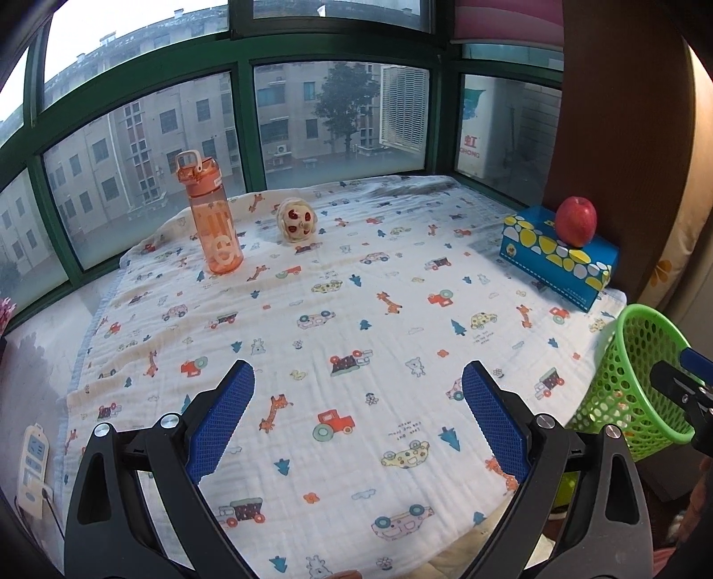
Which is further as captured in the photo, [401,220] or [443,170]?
[443,170]

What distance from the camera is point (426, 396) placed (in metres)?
0.286

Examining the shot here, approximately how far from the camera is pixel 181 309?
403mm

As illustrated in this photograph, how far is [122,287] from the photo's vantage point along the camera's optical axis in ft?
1.485

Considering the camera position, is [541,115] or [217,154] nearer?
[217,154]

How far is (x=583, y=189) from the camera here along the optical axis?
0.399 m

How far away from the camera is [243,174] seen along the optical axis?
62.6 cm

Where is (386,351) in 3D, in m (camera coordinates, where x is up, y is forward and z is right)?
(-0.080, 0.340, 0.035)

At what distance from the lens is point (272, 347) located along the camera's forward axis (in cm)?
34.8

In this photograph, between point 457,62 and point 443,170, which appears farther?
point 443,170

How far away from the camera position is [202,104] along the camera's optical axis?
468mm

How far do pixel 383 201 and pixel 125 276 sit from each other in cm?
70.0

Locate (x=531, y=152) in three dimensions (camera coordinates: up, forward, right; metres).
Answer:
(0.571, 0.884, 0.727)

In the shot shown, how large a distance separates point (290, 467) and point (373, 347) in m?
0.182

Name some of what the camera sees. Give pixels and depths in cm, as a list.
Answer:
- printed cloth (356, 321): 38.3 cm
- small crumpled wrapper (297, 221): 51.5 cm

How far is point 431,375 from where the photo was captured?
308 mm

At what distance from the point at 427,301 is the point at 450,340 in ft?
0.263

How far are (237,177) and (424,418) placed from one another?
0.681 metres
